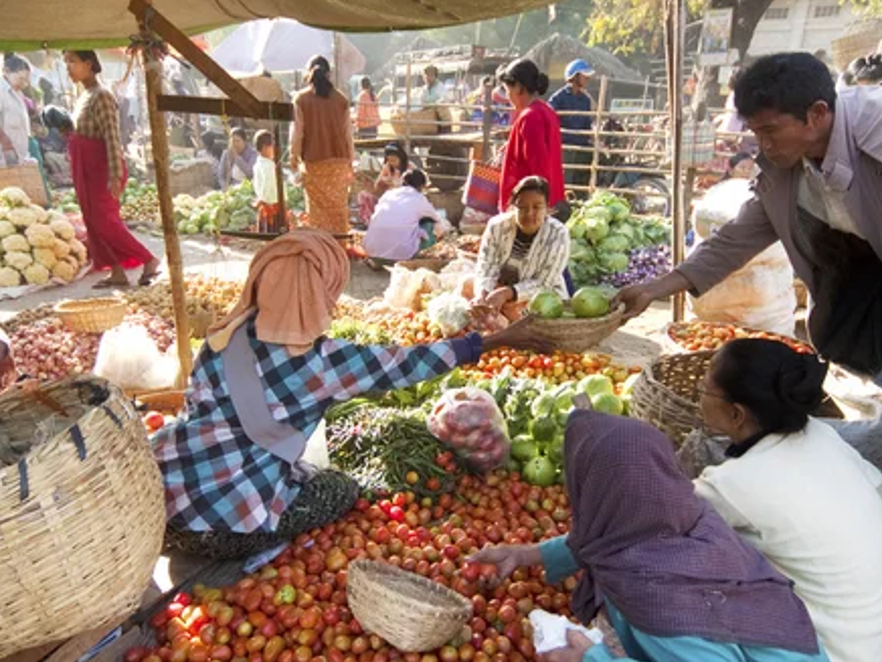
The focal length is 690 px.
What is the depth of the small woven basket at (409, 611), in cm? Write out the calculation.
Edges: (346, 574), (466, 626)
Physical size ≈ 39.9 cm
Size in the image = √((466 - 346)² + (626 - 574)²) = 131 px
Distance from the camera = focal length × physical size / size in the image = 690 × 39.9 / 131 = 210.2 cm
